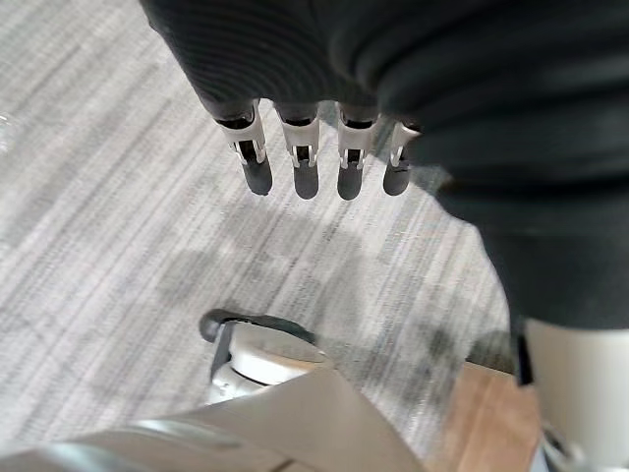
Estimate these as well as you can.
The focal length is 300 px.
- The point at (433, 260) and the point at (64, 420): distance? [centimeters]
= 64.5
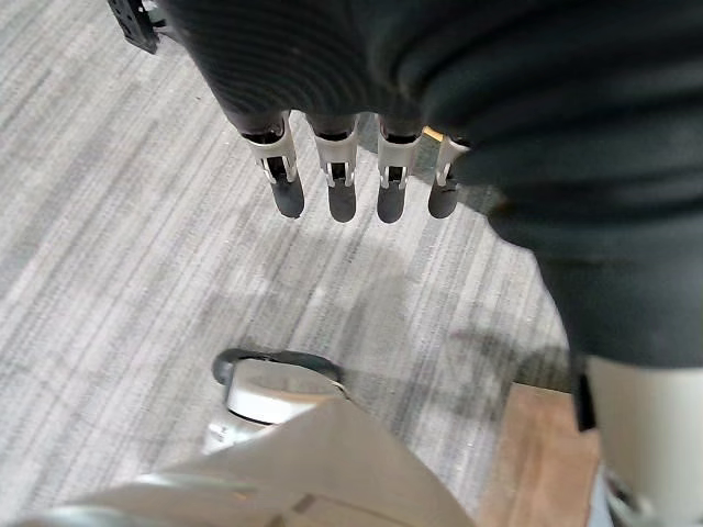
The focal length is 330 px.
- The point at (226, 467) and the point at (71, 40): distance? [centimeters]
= 71.2
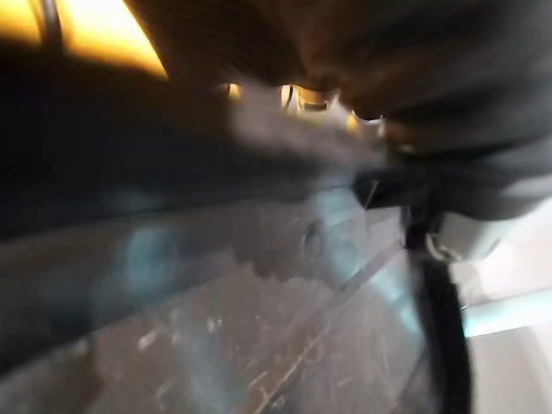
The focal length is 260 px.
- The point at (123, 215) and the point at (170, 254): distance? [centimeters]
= 2.1
